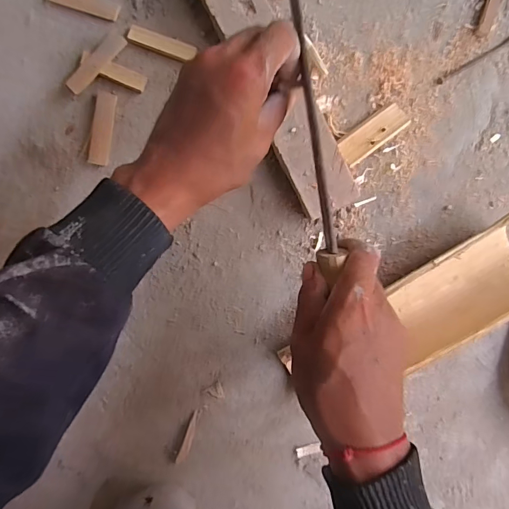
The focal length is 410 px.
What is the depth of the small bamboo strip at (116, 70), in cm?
42.9
